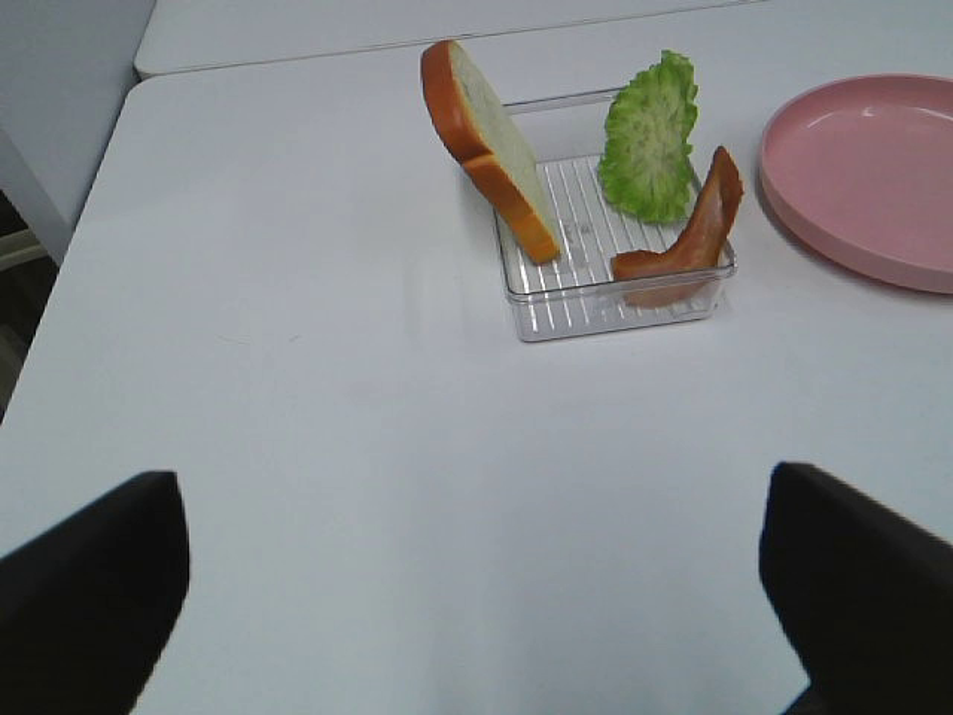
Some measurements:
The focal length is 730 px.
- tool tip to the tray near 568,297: 0.311 m.
